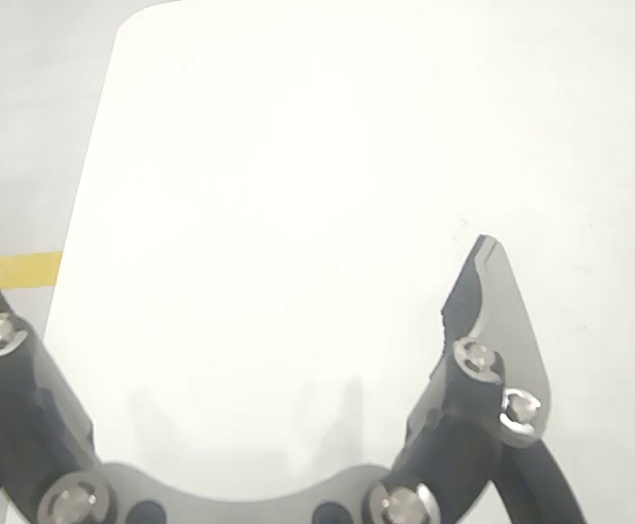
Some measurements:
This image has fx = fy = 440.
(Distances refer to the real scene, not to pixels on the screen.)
The distance of pixel (345, 395) from pixel (514, 363) is about 18.9 cm.
In terms of distance to the camera, between pixel (605, 412) and pixel (54, 236) the larger belongs to pixel (54, 236).
The Euclidean distance from pixel (158, 460) to pixel (54, 236) measures 112.7 cm.
Going straight from pixel (605, 412) to pixel (581, 170) covers 17.3 cm.
Pixel (345, 395) appears at a camera distance of 27.4 cm.
Comparing pixel (201, 10) and pixel (158, 460), the smaller distance from the camera belongs to pixel (158, 460).
In this photo, of pixel (514, 363) and pixel (581, 170), the one closer to the camera is pixel (514, 363).
